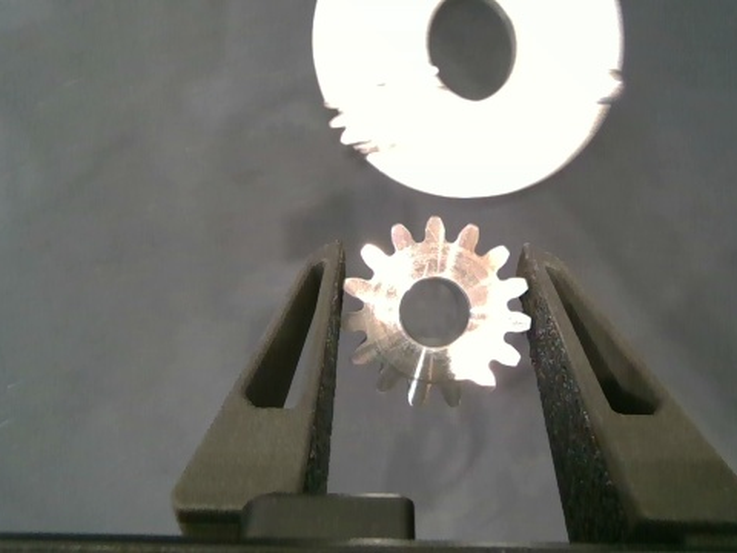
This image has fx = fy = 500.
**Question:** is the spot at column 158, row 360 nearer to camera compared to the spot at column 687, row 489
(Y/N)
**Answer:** N.

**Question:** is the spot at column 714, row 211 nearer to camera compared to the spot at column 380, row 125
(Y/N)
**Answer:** N.

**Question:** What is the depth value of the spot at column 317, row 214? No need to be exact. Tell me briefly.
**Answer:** That's 239 mm.

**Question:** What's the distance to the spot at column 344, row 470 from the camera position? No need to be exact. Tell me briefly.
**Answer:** Approximately 257 mm.

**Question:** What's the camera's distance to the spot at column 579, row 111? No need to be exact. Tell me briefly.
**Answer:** 233 mm, roughly.

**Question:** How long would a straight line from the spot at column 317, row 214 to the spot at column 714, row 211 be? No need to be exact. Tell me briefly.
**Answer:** Just about 209 mm.

